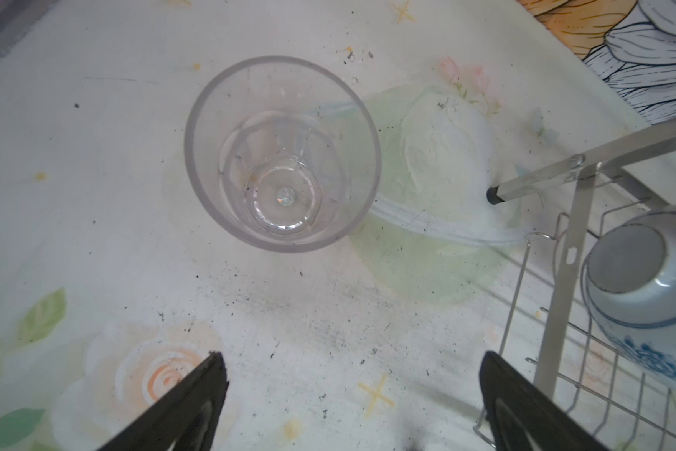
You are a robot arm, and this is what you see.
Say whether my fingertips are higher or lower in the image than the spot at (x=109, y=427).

Higher.

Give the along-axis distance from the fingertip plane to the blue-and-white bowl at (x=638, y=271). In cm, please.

6.3 centimeters.

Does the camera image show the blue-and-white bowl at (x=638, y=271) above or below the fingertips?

Above.

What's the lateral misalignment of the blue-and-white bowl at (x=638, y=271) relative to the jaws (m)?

0.173 meters right.

